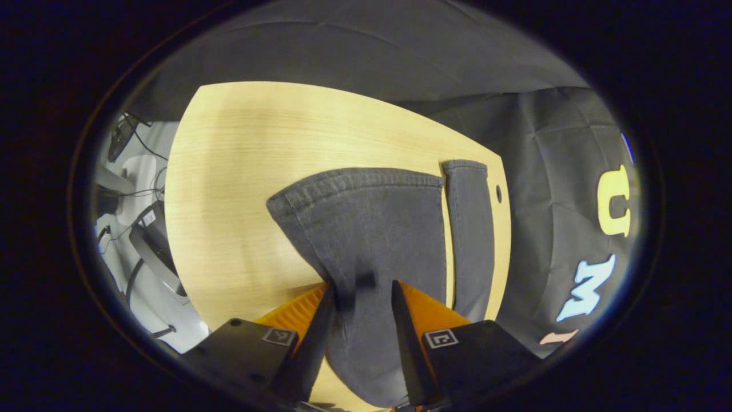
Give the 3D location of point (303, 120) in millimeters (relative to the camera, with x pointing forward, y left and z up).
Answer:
(158, 63, 104)

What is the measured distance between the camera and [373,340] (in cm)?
16.8

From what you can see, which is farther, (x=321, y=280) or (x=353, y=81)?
(x=353, y=81)

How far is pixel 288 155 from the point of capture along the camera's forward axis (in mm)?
150

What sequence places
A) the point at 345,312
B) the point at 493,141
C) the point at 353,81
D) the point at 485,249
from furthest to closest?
the point at 493,141 > the point at 353,81 > the point at 485,249 > the point at 345,312

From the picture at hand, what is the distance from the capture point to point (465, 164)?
0.31m

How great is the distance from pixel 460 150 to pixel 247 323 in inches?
17.24

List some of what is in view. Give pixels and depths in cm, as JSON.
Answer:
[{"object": "table", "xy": [246, 171], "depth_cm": 12.8}, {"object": "cuffs", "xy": [366, 177], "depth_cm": 18.6}, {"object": "jeans", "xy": [378, 229], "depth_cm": 19.0}]

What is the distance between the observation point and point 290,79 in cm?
48.5

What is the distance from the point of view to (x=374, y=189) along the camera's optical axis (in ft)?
0.63

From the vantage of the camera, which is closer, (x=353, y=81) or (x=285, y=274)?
(x=285, y=274)

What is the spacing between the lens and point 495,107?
0.71 meters

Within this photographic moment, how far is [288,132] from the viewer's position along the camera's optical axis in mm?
149

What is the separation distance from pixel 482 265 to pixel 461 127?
104.1 cm

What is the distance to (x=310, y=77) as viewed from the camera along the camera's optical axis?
508 mm

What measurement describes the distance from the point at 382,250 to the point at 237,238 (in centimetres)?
14.2

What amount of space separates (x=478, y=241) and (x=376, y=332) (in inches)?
11.34

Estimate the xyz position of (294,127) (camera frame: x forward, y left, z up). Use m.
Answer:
(0.153, 0.069, 0.092)
